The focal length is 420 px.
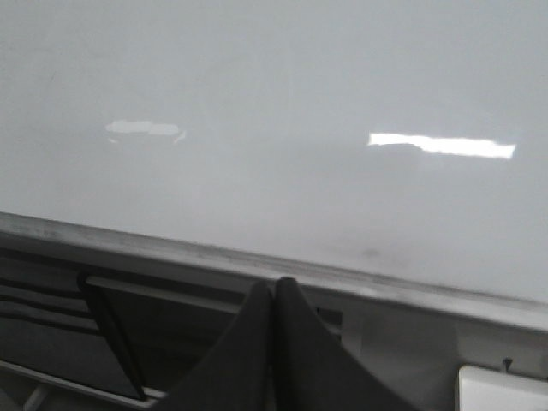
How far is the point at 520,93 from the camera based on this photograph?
10.64 inches

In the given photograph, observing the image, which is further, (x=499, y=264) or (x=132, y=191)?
(x=132, y=191)

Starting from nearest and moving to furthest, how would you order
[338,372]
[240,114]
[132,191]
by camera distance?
[338,372] < [240,114] < [132,191]

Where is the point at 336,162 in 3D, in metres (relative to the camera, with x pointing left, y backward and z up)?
(-0.044, -0.310, 0.025)

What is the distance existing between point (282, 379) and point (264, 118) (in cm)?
25.2

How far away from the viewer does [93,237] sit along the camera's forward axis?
0.374 m

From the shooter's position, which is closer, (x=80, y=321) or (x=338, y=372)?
(x=338, y=372)

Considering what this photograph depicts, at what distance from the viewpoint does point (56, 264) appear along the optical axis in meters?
0.484

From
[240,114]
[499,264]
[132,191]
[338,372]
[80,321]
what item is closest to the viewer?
[338,372]

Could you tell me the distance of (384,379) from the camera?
0.452 metres

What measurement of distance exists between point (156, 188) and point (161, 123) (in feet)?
0.179

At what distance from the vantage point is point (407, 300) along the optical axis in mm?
303

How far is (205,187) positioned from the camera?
343mm

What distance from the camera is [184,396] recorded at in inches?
2.50

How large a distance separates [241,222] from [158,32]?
0.165m

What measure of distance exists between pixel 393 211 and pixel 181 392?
25.9 cm

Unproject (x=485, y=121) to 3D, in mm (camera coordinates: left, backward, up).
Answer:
(-137, -278, 50)

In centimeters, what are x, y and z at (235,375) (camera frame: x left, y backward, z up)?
(0.7, -7.0, -3.0)

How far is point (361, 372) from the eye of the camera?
72 mm

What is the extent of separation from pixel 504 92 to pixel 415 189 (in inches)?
3.26

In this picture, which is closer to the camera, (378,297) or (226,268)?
(378,297)

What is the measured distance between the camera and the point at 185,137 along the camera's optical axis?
1.125 ft

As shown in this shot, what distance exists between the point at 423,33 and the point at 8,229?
39.3cm
